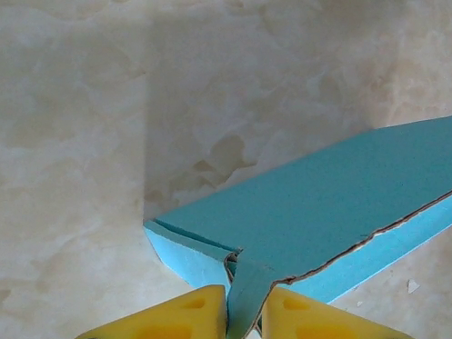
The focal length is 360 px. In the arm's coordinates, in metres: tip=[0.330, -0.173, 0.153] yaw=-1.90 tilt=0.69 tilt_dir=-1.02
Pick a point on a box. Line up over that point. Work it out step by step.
Box: at (356, 198)
Spot straight below the gripper: (244, 304)
Offset right in the image ≈ 0.060 m
Offset up in the image ≈ 0.027 m
Image right, in the arm's axes = (cos(yaw), sin(yaw)) = (cos(-1.90), sin(-1.90)) = (-0.323, -0.946)
Image up, in the arm's axes = (-sin(yaw), cos(yaw)) = (0.946, -0.323)
Move = offset right × image right + offset up × image up = 0.060 × (-0.323, -0.946) + 0.027 × (0.946, -0.323) = (0.006, -0.065) m
Target = tip + move = (0.330, -0.173) + (0.006, -0.065) = (0.336, -0.238) m
Length of the move = √(0.006² + (-0.065)²) = 0.065 m
Lined up to begin with (within 0.02 m)? 0.065 ≥ 0.02, so no
